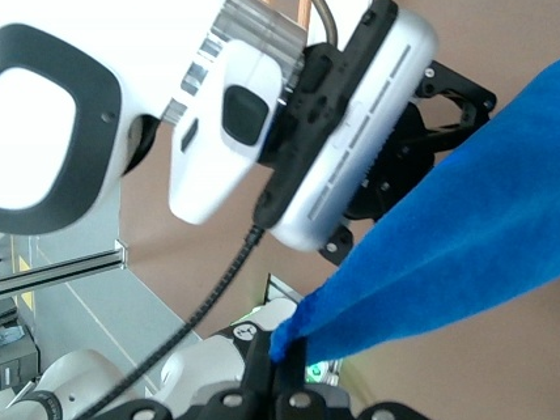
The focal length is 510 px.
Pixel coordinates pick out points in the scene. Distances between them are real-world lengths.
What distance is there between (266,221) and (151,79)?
8.8 cm

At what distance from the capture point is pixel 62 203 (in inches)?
9.72

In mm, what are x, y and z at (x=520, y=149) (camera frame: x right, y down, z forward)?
(105, -26, 213)

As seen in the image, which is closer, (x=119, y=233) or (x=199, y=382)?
(x=199, y=382)

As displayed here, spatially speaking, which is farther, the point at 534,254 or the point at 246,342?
the point at 246,342

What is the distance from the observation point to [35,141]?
9.24 inches

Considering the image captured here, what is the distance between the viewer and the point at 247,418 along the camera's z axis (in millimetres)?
115

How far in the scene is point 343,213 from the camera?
25.8 centimetres

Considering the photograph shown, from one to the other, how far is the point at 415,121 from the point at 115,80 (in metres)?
0.168

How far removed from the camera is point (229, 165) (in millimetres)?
250

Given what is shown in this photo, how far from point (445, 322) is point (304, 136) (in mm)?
107

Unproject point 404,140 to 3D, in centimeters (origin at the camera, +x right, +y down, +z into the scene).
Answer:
(7.4, -4.1, 29.3)

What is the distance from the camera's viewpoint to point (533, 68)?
53.0cm

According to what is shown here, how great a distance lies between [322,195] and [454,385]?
0.551m

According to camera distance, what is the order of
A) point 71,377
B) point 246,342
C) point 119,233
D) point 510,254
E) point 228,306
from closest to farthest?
point 510,254 → point 71,377 → point 246,342 → point 228,306 → point 119,233

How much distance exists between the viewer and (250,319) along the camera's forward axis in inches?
33.64

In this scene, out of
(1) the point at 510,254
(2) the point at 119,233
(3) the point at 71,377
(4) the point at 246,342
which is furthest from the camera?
(2) the point at 119,233

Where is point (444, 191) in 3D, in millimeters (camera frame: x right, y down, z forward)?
(63, -7, 189)

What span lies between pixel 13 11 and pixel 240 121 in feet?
0.358

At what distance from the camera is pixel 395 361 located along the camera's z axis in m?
0.757

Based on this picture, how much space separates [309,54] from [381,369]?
635mm

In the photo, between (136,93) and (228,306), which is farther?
(228,306)

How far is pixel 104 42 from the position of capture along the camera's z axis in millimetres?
235
